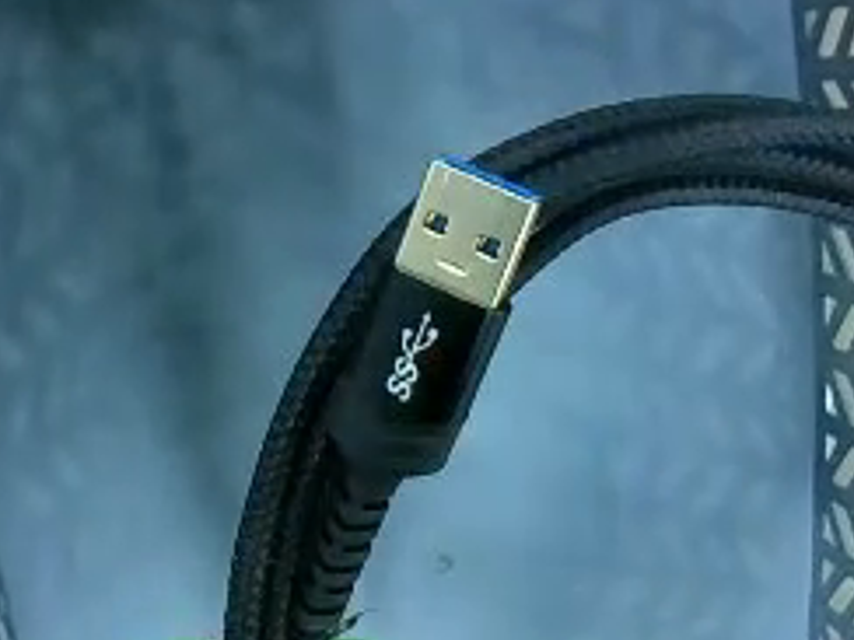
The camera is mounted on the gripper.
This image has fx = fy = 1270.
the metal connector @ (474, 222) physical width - 1 cm.
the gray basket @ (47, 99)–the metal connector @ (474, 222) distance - 15 cm.
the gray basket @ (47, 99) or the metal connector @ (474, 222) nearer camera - The metal connector.
